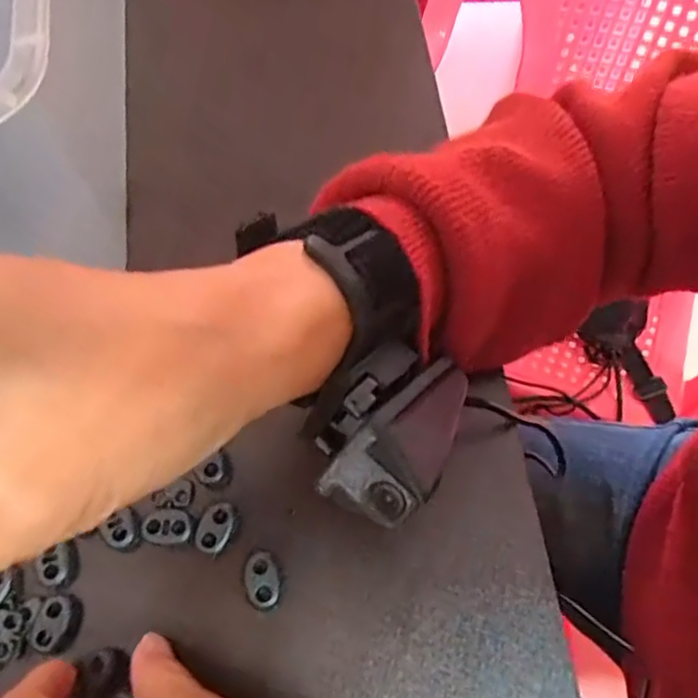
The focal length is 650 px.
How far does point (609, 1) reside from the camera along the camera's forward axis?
0.690m

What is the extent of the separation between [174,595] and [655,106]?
0.885 ft

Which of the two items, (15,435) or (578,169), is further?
(578,169)

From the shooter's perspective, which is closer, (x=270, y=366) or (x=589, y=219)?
(x=270, y=366)

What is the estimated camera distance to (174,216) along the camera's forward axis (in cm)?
33.0

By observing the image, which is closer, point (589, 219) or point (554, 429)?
point (589, 219)

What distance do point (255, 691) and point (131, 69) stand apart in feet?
1.048

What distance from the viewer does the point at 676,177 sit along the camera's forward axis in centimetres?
24.3

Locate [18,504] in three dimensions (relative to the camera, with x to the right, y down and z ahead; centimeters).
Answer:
(-5.9, 2.7, 11.5)

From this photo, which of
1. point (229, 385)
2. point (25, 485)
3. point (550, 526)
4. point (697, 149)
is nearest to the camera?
point (25, 485)

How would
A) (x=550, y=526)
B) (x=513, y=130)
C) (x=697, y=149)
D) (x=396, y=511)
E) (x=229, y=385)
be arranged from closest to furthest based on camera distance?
(x=229, y=385) < (x=396, y=511) < (x=697, y=149) < (x=513, y=130) < (x=550, y=526)

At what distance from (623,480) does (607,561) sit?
0.058 meters

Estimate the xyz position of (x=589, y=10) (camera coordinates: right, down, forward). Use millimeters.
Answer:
(259, -365, 699)

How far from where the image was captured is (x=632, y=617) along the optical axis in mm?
422

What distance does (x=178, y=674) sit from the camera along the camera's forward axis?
21.5 cm

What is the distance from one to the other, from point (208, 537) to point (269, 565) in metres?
0.027

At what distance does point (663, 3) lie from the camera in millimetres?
678

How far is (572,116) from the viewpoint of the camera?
0.875 ft

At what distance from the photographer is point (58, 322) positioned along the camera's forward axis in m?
0.127

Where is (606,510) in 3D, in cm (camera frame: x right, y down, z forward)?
(18.1, 11.3, 45.5)

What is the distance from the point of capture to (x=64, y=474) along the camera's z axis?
11.9 centimetres

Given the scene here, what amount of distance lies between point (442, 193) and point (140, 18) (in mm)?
272
